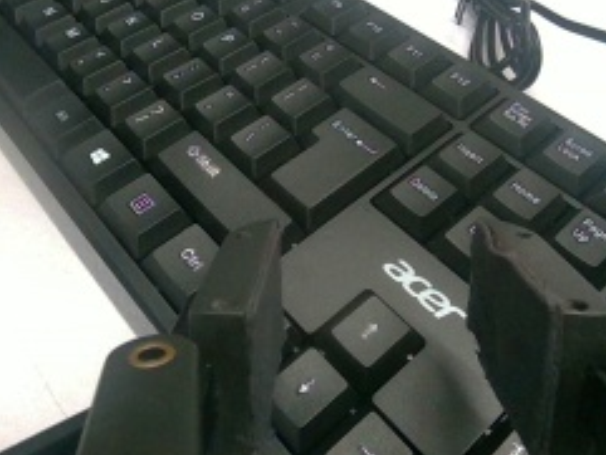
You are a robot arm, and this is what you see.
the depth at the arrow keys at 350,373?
About 12.0 cm.

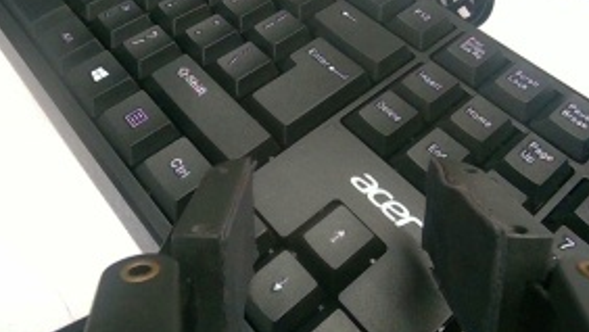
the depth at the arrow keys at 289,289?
About 10.7 cm.

